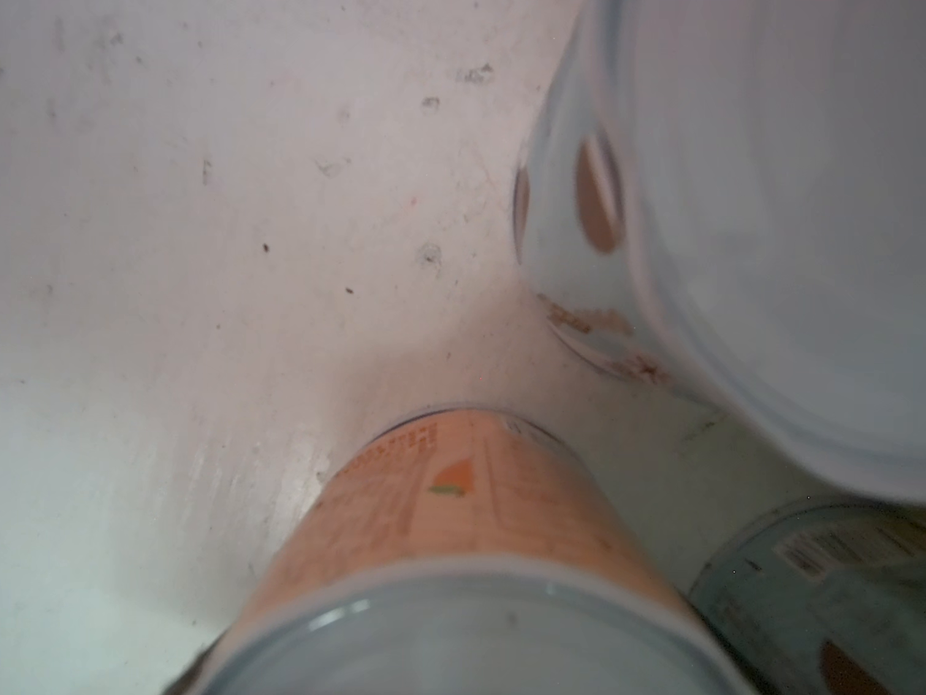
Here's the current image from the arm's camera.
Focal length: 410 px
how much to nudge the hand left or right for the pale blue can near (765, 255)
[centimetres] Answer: 2.8 to the right
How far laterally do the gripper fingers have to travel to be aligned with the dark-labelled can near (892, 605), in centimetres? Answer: 8.1 to the right
